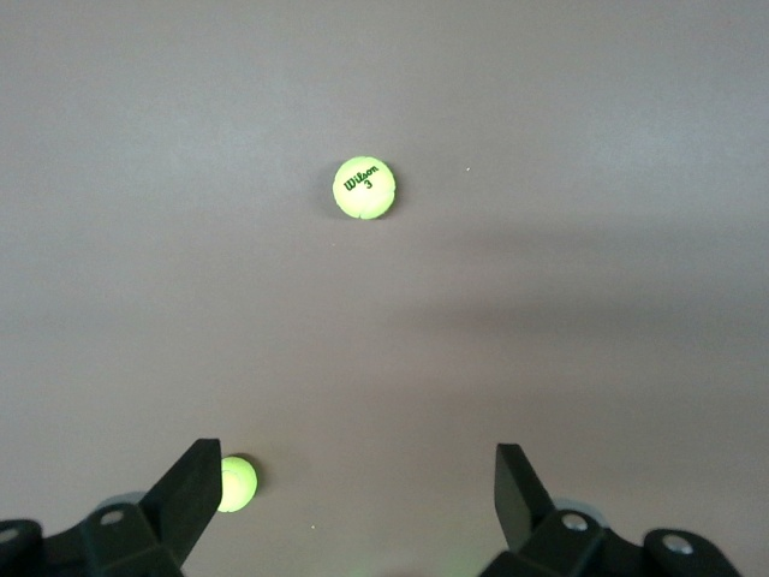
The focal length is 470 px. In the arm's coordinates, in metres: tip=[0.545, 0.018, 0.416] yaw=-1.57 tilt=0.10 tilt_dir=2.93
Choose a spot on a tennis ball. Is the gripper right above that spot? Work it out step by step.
Tennis ball: at (364, 180)
Where the gripper would land: (387, 282)
Gap right in the image ≈ -0.020 m
Gap up in the image ≈ 0.119 m
Image right, in the arm's axes = (cos(yaw), sin(yaw)) = (cos(-1.57), sin(-1.57)) = (0.001, -1.000)
Image up, in the arm's axes = (-sin(yaw), cos(yaw)) = (1.000, 0.001)
Move = gap right × image right + gap up × image up = -0.020 × (0.001, -1.000) + 0.119 × (1.000, 0.001) = (0.119, 0.020) m
Target = tip + move = (0.545, 0.018) + (0.119, 0.020) = (0.664, 0.038) m
Length of the move = √(0.119² + 0.020²) = 0.121 m
Lined up (within 0.02 m)? 0.121 ≥ 0.02, so no
